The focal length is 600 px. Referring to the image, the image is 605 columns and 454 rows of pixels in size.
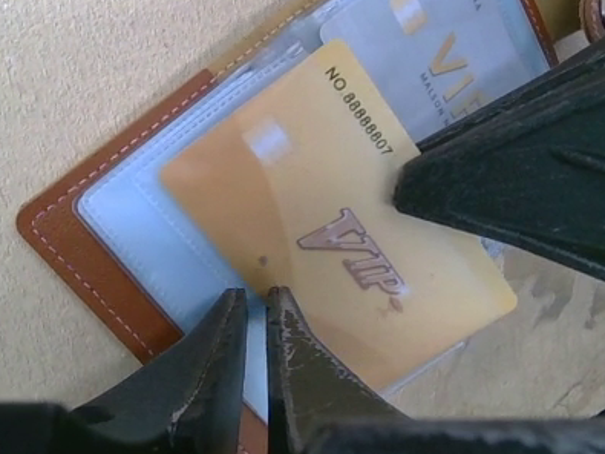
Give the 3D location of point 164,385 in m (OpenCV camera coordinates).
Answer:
(-0.020, 0.022, 0.085)

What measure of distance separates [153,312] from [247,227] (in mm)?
31

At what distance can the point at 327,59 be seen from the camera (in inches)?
5.32

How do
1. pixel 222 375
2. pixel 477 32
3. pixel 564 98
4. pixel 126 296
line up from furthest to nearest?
pixel 477 32
pixel 126 296
pixel 564 98
pixel 222 375

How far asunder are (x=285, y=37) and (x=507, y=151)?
0.060m

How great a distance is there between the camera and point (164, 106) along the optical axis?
0.466 ft

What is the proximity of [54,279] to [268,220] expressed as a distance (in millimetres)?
52

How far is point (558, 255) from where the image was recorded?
0.134m

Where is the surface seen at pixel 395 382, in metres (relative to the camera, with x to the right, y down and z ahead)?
(0.025, 0.042, 0.164)

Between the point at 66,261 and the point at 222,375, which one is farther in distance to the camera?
the point at 66,261

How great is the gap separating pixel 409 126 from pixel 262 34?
0.153ft

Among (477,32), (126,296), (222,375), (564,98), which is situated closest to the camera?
(222,375)

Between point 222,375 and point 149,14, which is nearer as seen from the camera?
point 222,375

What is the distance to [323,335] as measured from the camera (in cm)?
15.5

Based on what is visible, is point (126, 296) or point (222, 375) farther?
point (126, 296)

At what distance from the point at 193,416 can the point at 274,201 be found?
77 millimetres

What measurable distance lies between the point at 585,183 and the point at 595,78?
0.022 meters

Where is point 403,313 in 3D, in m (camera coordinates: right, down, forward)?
(0.026, 0.022, 0.156)

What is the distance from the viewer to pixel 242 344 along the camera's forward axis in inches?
5.32

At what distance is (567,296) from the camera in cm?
22.6

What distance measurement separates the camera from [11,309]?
135mm

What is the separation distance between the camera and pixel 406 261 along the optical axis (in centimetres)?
15.2

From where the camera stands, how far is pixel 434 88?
0.540 ft
